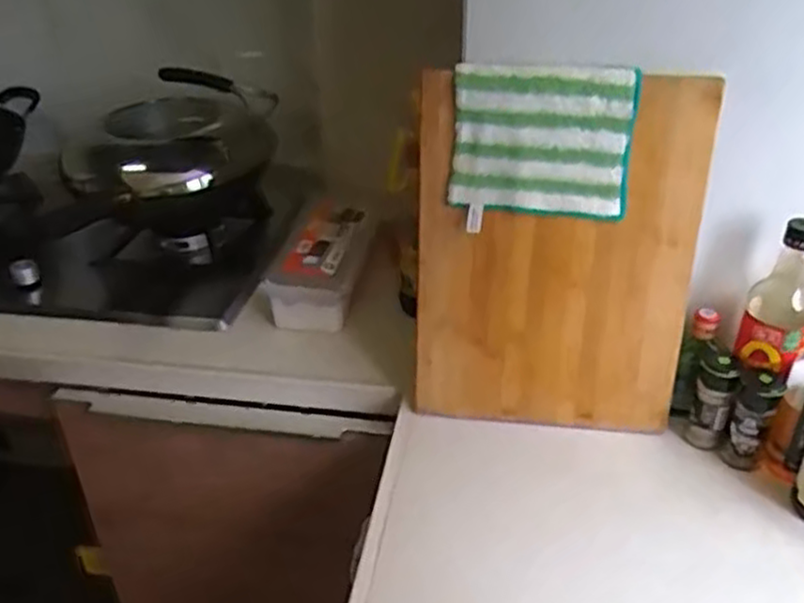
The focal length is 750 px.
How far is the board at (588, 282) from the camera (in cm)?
73.7
